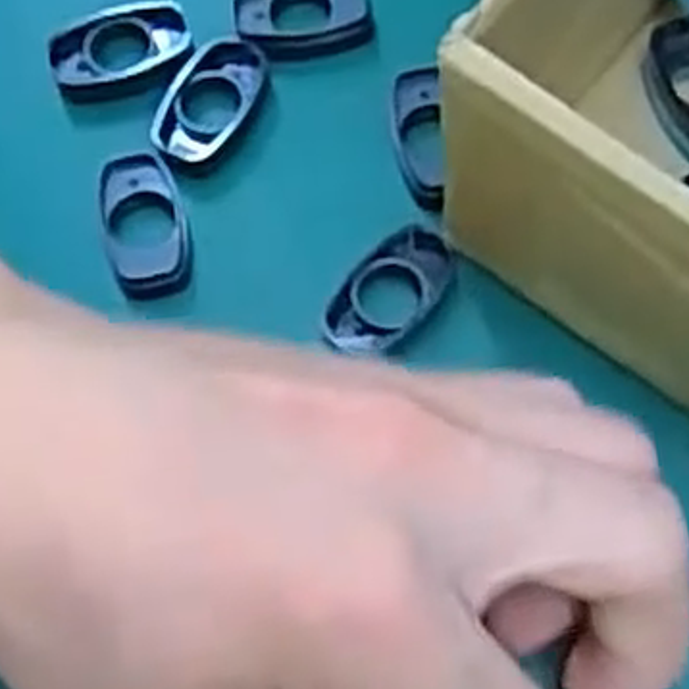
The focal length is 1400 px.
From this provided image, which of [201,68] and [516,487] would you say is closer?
[516,487]

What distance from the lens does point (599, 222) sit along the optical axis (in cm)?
24.3

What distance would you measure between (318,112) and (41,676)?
154 mm

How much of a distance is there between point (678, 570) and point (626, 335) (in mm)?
61

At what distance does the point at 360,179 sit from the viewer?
304 millimetres

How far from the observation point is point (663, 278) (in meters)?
0.241

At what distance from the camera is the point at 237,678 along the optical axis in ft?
0.657

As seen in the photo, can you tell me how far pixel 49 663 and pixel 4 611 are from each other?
1.0 cm

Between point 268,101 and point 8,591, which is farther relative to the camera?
point 268,101

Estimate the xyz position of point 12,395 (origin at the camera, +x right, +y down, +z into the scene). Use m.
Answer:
(-0.050, 0.008, 0.217)

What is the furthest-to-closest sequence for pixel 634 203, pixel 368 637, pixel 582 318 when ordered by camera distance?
1. pixel 582 318
2. pixel 634 203
3. pixel 368 637

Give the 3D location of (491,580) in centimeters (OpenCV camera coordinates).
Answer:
(2.3, 3.6, 21.3)

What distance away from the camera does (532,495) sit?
0.695 ft

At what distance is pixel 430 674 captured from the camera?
0.654ft

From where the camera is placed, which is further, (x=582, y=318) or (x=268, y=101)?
(x=268, y=101)

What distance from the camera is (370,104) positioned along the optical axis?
12.39 inches

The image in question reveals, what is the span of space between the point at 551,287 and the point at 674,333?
3.3 cm

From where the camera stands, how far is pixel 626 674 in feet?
0.766

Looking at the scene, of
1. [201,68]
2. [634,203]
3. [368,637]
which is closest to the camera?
[368,637]

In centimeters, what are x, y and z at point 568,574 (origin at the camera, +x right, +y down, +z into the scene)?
(3.5, 3.6, 21.6)

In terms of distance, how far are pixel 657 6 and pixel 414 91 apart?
58mm

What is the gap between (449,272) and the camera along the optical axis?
29.2cm
